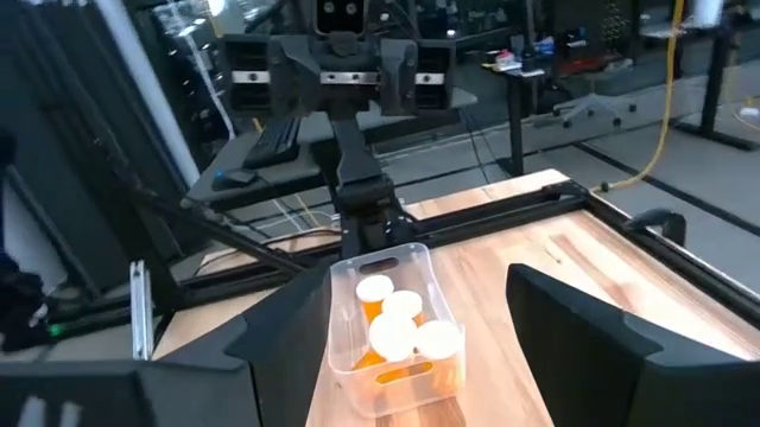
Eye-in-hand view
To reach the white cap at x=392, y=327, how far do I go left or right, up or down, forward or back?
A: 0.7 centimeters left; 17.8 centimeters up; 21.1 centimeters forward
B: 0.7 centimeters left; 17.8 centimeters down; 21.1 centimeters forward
B
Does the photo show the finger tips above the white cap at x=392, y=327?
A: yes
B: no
A
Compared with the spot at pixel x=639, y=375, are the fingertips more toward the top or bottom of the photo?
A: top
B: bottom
A
